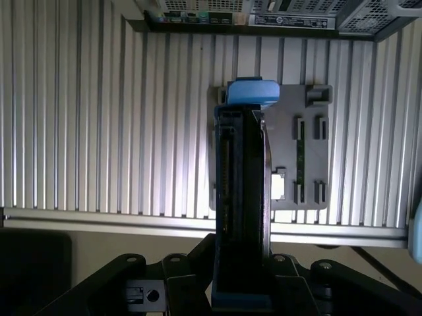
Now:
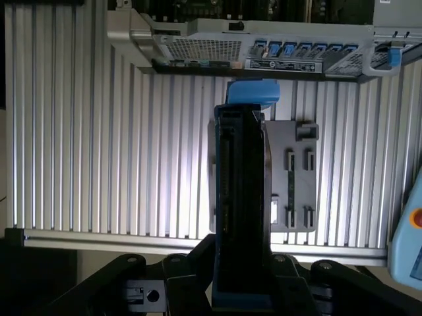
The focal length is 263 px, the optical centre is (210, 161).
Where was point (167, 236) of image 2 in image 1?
[162, 215]
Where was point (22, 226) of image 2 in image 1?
[2, 205]
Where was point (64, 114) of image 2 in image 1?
[47, 80]
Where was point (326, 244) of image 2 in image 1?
[339, 223]
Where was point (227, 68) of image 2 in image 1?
[229, 25]
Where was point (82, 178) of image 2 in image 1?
[67, 150]
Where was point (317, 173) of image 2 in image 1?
[329, 141]
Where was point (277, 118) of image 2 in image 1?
[284, 82]
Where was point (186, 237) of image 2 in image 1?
[183, 216]
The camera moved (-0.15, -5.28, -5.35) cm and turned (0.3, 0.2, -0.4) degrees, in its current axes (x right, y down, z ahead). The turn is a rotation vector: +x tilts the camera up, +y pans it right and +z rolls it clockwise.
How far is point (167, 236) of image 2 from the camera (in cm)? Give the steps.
Same point in image 1: (162, 215)
Lens distortion: small
Without the rotation = (162, 215) rotated by (-0.3, -0.2, 0.4) degrees = (161, 216)
Shift in y = 216 - 236 = -20 px
Pixels from centre = 216 - 161 = 55 px
Depth = (focal length · move down - pixels from centre · move ahead) / shift = (263 · (-5.28) - 55 · (-5.35)) / (-20) = (-1388.64 - (-294.25)) / (-20) = -1094.39 / (-20) = 54.7 cm
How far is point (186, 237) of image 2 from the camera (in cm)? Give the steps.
Same point in image 1: (183, 216)
Lens distortion: small
Without the rotation = (183, 216) rotated by (-0.3, -0.2, 0.4) degrees = (182, 217)
Shift in y = 217 - 237 = -20 px
Pixels from centre = 217 - 161 = 56 px
Depth = (focal length · move down - pixels from centre · move ahead) / shift = (263 · (-5.28) - 56 · (-5.35)) / (-20) = (-1388.64 - (-299.6)) / (-20) = -1089.04 / (-20) = 54.5 cm
